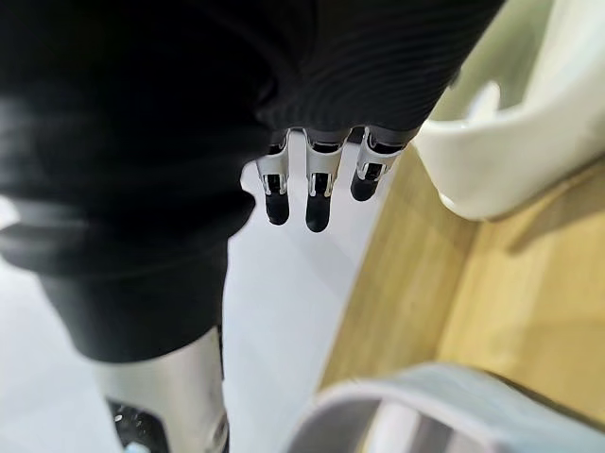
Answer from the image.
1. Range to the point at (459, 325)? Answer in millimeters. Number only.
119
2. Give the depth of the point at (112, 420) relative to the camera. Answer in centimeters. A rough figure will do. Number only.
6
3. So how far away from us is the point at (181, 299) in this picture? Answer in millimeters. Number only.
56
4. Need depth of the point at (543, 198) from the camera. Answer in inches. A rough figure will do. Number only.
5
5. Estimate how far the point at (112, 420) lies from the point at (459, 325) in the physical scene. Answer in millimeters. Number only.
122
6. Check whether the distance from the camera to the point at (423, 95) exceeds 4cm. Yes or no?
yes
